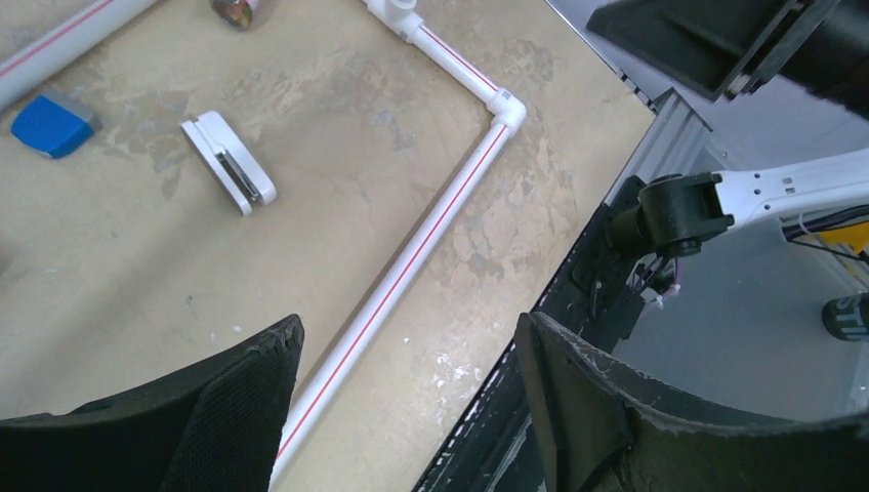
Figure out whether the blue block lies left or right of the hand. Reply in plain English.
That's left.
What's the distance from my viewpoint to the white clip, in inches? Reply in plain English.
The white clip sits about 16.5 inches away.
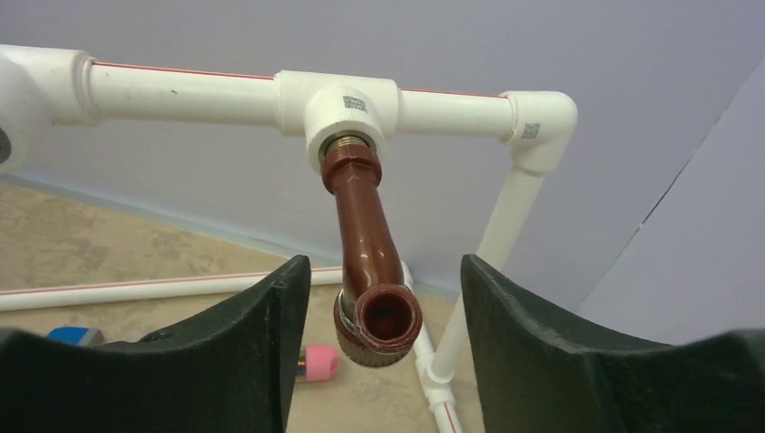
Figure out whether the QR sticker at x=532, y=126 lies left or right of the hand. Reply in plain English.
That's right.
What's the distance from my viewpoint to the brown faucet, in inches? Reply in plain English.
The brown faucet sits about 4.8 inches away.
